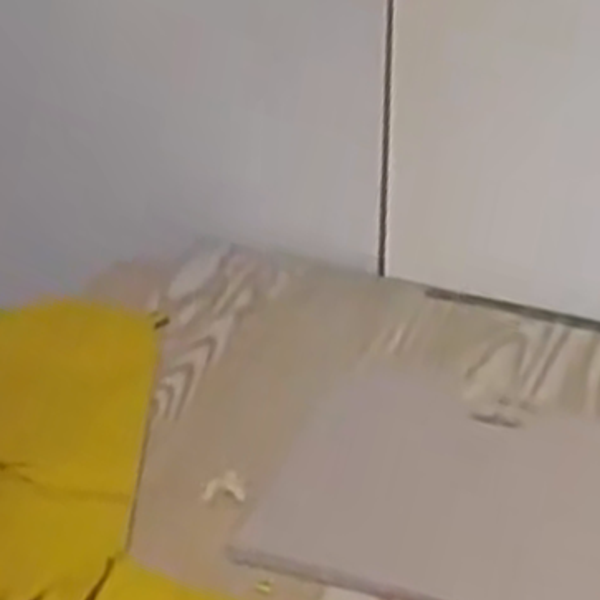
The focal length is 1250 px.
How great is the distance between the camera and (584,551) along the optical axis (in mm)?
633

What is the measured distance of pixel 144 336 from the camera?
2.471ft

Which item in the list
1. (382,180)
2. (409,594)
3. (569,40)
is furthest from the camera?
(382,180)

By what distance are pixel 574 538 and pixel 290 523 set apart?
0.461 ft

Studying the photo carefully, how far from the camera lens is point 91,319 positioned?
75.5 centimetres

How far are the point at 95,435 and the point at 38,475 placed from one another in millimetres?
43

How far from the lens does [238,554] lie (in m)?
0.615

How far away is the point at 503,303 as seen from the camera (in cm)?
84.3

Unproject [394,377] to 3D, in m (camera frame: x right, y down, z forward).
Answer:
(0.055, 0.047, 0.757)

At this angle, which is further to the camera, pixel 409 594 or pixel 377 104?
pixel 377 104

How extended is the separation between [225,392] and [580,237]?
0.245 metres

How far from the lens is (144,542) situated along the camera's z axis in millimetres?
625

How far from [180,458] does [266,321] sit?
15.7 centimetres

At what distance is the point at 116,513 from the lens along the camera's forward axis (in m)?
0.648

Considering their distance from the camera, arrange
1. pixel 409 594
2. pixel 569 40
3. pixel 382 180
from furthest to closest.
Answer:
pixel 382 180, pixel 569 40, pixel 409 594

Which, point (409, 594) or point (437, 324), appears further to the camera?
point (437, 324)

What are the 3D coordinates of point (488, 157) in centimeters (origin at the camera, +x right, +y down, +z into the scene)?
(11.6, -8.8, 81.7)

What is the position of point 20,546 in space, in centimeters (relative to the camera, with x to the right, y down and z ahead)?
(-14.0, 12.4, 61.4)

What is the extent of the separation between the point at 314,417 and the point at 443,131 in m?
0.216

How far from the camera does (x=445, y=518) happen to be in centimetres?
65.1

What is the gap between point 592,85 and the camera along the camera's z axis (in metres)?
0.778

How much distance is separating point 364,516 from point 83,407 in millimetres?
177
